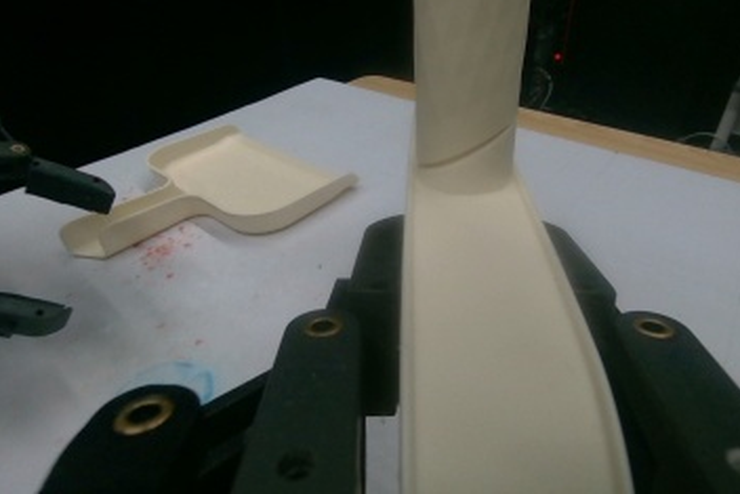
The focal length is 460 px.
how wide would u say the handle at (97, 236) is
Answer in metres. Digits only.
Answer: 0.029
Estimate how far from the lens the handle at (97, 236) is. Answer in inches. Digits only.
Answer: 12.1
